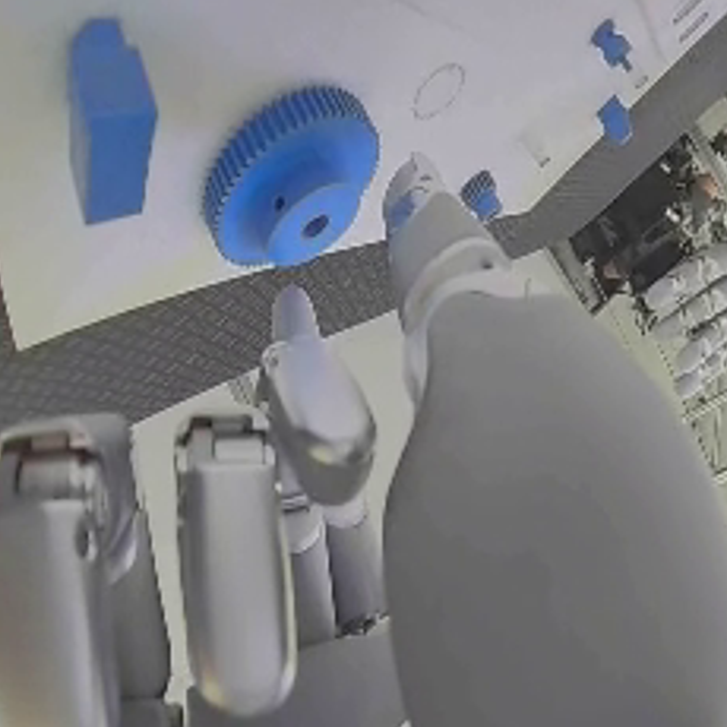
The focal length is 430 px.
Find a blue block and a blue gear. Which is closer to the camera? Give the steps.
Blue block: pixel (112, 109), depth ≈ 5.2 cm
Blue gear: pixel (295, 172), depth ≈ 11.7 cm
Compare the depths: 5.2 < 11.7
Closer: blue block
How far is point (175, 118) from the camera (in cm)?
8.9
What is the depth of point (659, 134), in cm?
47.2
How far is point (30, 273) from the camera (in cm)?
9.2
